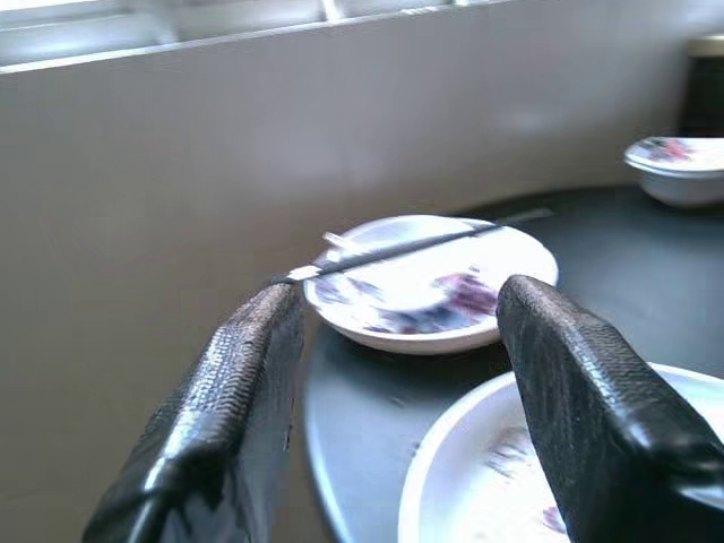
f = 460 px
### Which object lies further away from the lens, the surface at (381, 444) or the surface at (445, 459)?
the surface at (381, 444)

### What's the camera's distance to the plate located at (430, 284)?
about 347 millimeters

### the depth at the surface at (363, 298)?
about 369 millimeters

